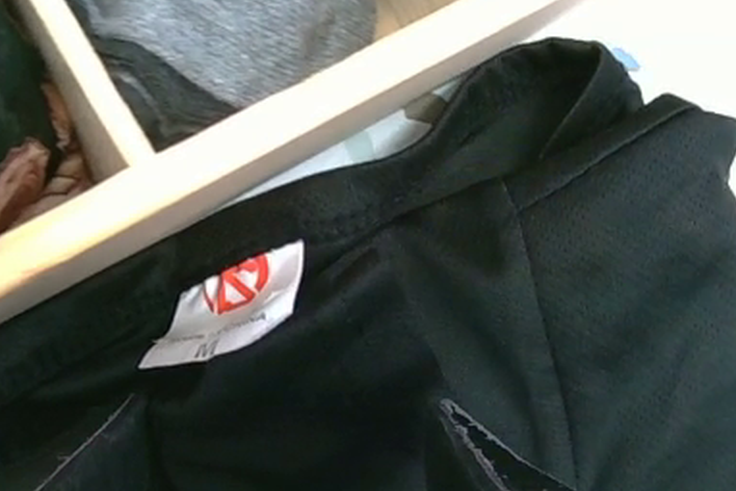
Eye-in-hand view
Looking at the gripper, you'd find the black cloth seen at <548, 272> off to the right in this shot.
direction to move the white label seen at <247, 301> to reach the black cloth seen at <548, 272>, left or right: right
